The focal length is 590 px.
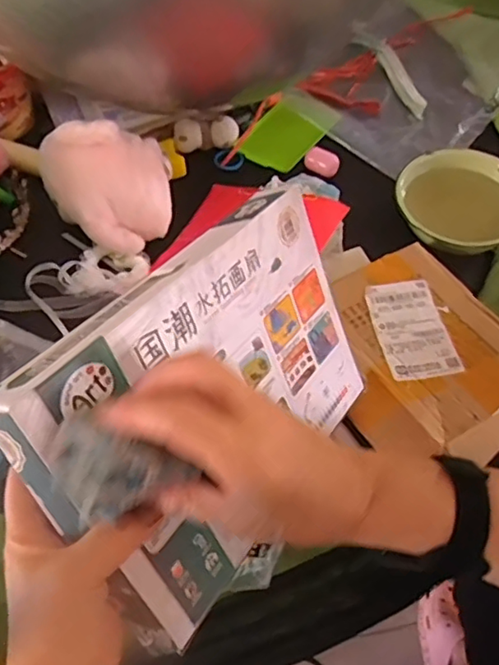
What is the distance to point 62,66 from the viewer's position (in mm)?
716

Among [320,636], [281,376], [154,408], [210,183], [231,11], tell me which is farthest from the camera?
[210,183]

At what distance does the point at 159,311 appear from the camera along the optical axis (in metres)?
0.359

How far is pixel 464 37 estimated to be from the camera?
3.230 feet

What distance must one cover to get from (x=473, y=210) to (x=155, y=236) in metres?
0.401

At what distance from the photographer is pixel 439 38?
39.37 inches

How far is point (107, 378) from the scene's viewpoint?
331 millimetres

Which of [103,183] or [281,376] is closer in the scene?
[281,376]

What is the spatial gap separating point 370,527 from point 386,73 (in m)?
0.848

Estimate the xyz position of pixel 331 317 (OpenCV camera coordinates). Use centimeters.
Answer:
(7.2, -1.2, 51.2)

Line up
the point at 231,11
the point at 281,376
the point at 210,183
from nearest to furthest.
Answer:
the point at 281,376 < the point at 231,11 < the point at 210,183

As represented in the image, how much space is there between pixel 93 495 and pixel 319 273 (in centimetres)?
27.5

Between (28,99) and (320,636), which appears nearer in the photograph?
(320,636)

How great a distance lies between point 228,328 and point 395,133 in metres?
0.618

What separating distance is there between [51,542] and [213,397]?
0.421 ft

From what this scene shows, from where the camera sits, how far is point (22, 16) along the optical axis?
67.2 cm

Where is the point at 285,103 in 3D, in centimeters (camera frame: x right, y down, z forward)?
(5.6, -34.4, 90.3)

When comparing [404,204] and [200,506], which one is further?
[404,204]

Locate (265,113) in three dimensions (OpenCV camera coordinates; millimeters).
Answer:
(26, -329, 903)

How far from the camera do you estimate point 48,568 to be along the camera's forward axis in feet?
1.008

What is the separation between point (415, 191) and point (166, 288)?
1.677 ft

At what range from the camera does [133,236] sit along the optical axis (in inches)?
29.30

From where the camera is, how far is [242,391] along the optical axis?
1.012 ft
